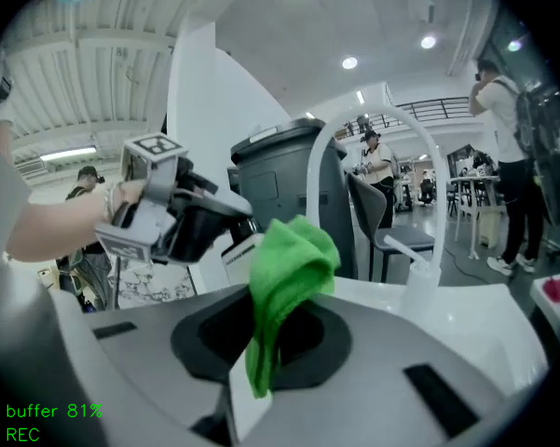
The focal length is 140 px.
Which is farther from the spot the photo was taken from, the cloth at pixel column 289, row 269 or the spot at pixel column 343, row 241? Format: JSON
{"result": "spot at pixel column 343, row 241"}

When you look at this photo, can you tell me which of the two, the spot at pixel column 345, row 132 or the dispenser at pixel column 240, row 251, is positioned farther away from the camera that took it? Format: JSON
{"result": "spot at pixel column 345, row 132"}

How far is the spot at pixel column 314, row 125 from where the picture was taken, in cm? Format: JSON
{"result_cm": 46.0}

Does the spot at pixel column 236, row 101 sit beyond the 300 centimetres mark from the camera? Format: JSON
{"result": false}

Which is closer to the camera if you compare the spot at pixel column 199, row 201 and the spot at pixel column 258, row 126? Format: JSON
{"result": "spot at pixel column 199, row 201"}

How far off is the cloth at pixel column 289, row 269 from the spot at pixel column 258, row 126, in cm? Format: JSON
{"result_cm": 225.4}

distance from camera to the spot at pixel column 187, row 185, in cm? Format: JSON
{"result_cm": 14.6}

